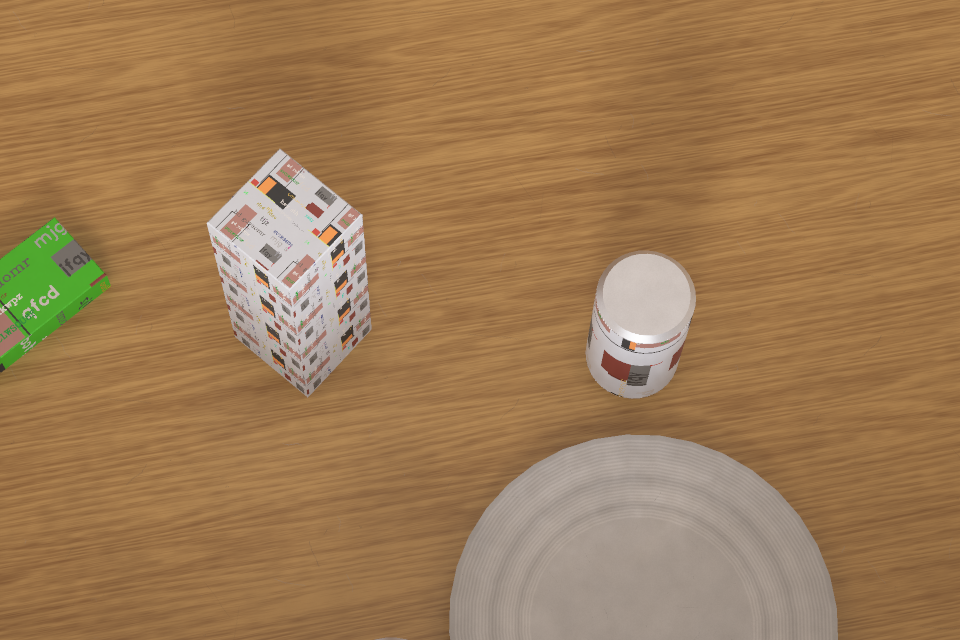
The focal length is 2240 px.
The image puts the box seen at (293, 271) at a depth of 1.38 metres.
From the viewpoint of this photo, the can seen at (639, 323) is 1.47 metres away.
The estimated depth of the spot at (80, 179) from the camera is 1.63 metres.
